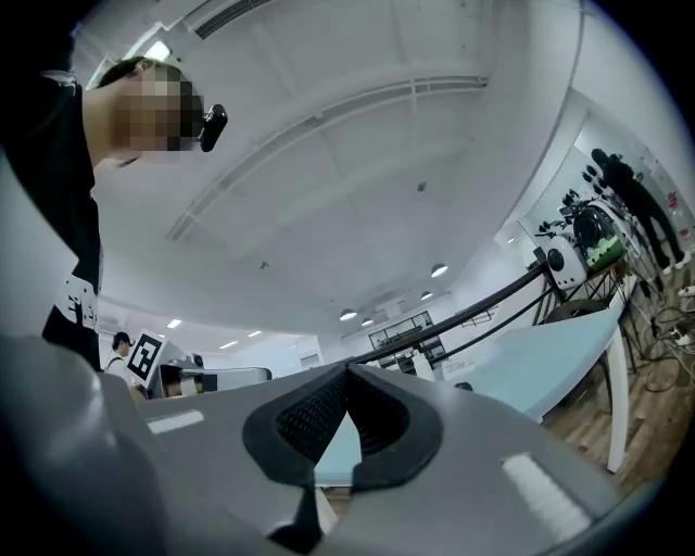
Looking through the camera, the spot at (x=377, y=225) is about 3.7 metres away.
Measured from the camera, the closer of the spot at (x=425, y=149) and the spot at (x=314, y=269) is the spot at (x=425, y=149).
Comparing how far the spot at (x=226, y=268) and the spot at (x=249, y=186) are from the camera, the farther is the spot at (x=226, y=268).
The distance from the camera to the spot at (x=380, y=152) is 2.3 metres.
The spot at (x=321, y=155) sits 2.1 metres from the camera.
